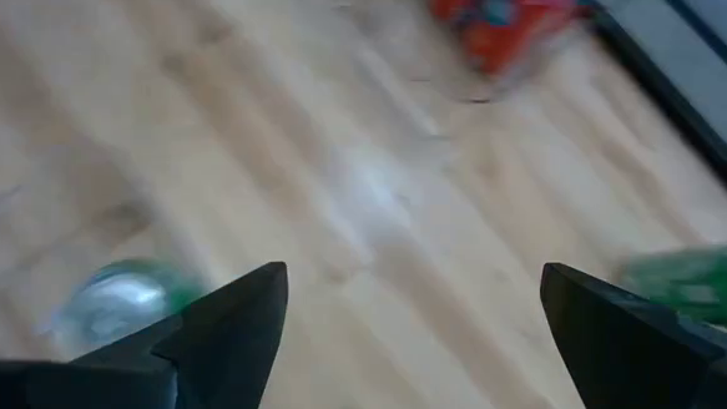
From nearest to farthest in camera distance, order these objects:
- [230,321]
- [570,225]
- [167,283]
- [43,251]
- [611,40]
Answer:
[230,321] < [167,283] < [43,251] < [570,225] < [611,40]

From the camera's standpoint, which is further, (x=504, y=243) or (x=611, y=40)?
(x=611, y=40)

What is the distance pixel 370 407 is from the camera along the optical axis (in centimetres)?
34.6

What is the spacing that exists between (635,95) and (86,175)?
563 mm

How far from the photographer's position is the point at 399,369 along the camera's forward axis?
0.355 m

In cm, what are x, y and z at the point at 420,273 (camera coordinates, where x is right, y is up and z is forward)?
(5.4, -6.5, 37.5)

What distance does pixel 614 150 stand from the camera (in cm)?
42.6

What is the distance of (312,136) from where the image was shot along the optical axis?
0.390m

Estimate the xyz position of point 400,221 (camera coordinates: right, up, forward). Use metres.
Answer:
(0.036, -0.016, 0.383)

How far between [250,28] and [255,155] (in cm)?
13.2

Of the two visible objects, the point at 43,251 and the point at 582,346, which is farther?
the point at 43,251

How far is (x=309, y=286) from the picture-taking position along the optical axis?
0.361 metres

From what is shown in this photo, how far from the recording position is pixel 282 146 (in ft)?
1.262

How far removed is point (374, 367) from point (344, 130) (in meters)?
0.221

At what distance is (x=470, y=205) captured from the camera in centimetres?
39.4

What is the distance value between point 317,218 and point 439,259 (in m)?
0.121

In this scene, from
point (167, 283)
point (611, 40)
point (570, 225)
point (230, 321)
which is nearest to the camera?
point (230, 321)

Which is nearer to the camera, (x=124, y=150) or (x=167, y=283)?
(x=167, y=283)

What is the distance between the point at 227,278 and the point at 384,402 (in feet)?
0.572

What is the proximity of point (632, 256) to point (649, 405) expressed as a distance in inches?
15.99

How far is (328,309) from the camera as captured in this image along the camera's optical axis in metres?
0.359

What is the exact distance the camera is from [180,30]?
0.397m

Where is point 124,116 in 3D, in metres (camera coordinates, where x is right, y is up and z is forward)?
(-0.217, 0.080, 0.373)
